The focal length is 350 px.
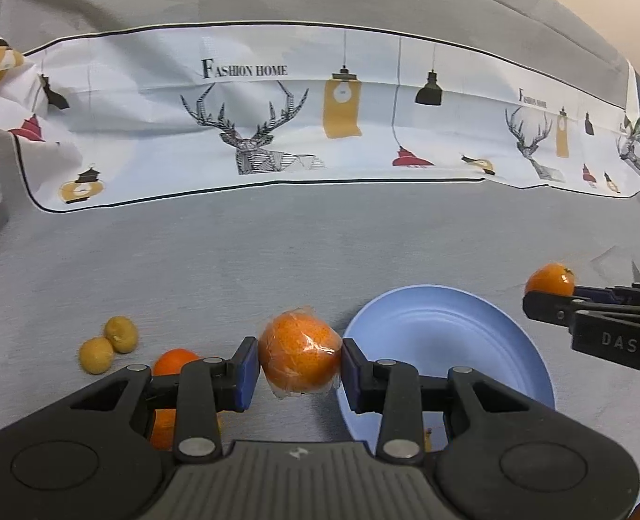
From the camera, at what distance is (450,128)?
60.1 cm

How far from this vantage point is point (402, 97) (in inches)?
21.38

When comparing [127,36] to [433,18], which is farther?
[433,18]

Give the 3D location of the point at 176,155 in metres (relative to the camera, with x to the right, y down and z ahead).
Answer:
(-0.198, -0.147, 0.440)

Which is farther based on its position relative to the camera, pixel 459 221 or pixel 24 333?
pixel 459 221

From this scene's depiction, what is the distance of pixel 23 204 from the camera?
0.280 m

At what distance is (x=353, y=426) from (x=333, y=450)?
0.168m

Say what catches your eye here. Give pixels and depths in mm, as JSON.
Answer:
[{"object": "grey cloth", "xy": [263, 253], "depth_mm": 342}, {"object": "white printed cloth", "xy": [263, 112], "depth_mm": 482}, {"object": "blue plate", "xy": [451, 332], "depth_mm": 301}]

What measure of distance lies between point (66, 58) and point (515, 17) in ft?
2.663

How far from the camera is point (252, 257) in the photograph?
1.100ft

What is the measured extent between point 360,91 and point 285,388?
50.7cm

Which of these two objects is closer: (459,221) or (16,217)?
(16,217)

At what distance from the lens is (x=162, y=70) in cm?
38.8

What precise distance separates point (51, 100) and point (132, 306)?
1.056ft

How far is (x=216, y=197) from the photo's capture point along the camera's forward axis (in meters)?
0.392

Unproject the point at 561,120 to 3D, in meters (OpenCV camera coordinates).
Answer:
(0.620, -0.352, 0.679)

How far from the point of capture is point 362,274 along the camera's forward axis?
345 mm

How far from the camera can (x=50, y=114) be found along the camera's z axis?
330mm
